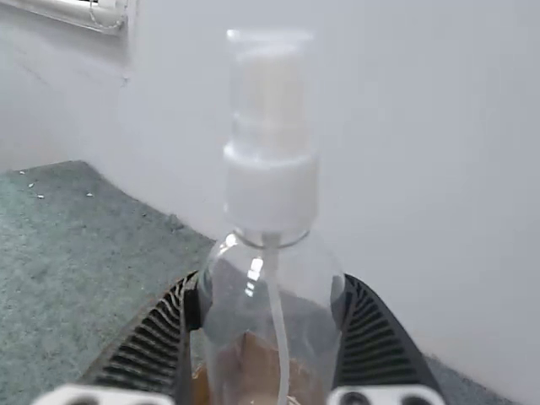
larger camera distance the spot at pixel 520,342 or the spot at pixel 211,230: the spot at pixel 211,230
the spot at pixel 418,200 to the spot at pixel 403,145 straight line: 6.0 centimetres
the spot at pixel 320,24 z distance from camera: 40.6 centimetres
spatial distance the spot at pixel 320,24 to the spot at pixel 520,342: 39.2 centimetres
measured depth of the spot at pixel 418,200: 40.3 centimetres
